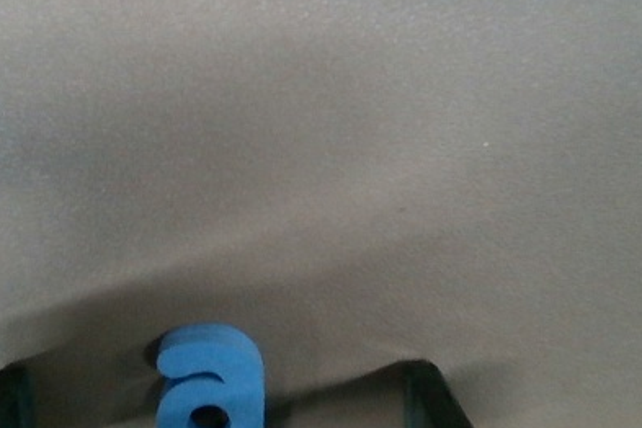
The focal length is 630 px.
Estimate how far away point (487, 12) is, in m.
0.127
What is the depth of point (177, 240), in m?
0.137
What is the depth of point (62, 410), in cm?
14.6
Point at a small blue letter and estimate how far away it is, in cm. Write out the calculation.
Pixel: (213, 402)
Edges: (162, 399), (263, 399)
Size in pixels = 263 - 162 = 101 px
Real size ~ 2.2 cm
Depth = focal length * real size / size in pixels = 630 * 2.2 / 101 = 13.7 cm
